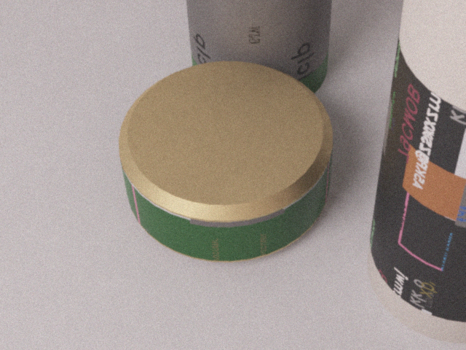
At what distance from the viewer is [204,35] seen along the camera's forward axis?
385 millimetres

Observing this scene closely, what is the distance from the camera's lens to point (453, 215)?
276 mm

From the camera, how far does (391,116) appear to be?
11.05 inches

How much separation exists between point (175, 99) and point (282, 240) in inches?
2.83

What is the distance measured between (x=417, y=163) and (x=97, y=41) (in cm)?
21.8

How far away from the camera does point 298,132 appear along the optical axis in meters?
0.35

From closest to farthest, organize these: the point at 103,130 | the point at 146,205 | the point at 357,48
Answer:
the point at 146,205
the point at 103,130
the point at 357,48

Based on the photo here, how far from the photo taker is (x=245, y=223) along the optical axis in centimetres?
33.2

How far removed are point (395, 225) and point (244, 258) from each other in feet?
0.23

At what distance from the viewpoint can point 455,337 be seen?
0.33 meters

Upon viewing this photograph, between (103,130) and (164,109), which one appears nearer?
(164,109)

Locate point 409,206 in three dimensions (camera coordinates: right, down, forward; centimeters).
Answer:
(5.7, 1.0, 28.8)

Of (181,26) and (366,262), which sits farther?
(181,26)

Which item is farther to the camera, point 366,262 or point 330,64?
point 330,64

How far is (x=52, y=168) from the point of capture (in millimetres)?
390

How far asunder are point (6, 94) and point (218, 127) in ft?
0.40

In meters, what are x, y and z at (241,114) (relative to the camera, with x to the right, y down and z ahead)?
(0.003, -0.024, 0.358)

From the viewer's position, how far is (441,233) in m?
0.28

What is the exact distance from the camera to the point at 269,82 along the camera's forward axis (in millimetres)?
370

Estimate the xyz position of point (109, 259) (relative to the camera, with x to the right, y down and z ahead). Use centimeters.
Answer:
(-4.9, 3.4, 35.8)

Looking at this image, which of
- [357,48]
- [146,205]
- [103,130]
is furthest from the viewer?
[357,48]

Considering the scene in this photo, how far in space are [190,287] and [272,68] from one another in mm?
102

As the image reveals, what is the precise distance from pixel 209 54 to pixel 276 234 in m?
0.09
